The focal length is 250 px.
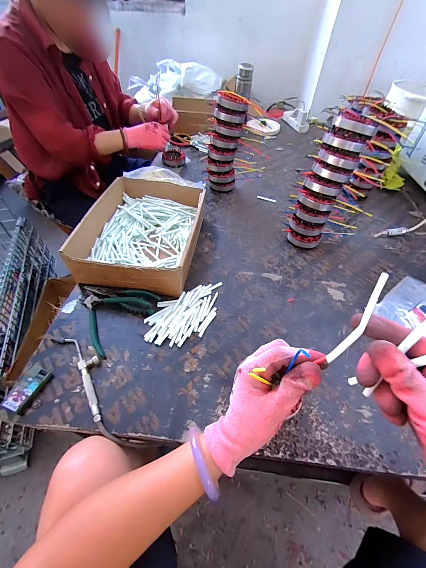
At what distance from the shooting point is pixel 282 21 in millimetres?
1396

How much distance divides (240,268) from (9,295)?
73.4cm

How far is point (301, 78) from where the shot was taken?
153.6 centimetres

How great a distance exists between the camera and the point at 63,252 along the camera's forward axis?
1.550 ft

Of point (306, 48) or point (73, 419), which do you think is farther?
point (306, 48)

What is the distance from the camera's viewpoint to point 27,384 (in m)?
0.395

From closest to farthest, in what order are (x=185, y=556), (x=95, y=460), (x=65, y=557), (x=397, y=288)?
(x=65, y=557) < (x=95, y=460) < (x=397, y=288) < (x=185, y=556)

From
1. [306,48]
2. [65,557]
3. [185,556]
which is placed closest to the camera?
[65,557]

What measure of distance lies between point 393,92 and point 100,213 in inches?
45.86

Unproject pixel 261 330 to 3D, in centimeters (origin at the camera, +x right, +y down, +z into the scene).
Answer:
(9.7, 9.3, 50.0)

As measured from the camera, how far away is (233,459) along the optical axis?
0.246 m

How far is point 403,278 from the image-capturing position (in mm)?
612

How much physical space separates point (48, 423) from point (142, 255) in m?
0.360

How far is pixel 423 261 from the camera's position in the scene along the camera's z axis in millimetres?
648

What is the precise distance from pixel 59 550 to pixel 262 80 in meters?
2.119

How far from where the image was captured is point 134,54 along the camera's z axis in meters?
1.400

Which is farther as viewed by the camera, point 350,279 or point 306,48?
point 306,48

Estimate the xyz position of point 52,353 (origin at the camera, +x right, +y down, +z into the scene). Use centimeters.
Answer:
(-27.9, 12.1, 43.5)

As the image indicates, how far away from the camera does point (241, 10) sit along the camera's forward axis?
139.8 centimetres

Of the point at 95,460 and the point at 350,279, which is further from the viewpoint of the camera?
the point at 350,279

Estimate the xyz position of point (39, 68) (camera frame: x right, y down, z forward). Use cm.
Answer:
(-46.2, -57.5, 66.7)

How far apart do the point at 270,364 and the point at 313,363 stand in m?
0.039

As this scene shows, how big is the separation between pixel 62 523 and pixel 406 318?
58.9 centimetres
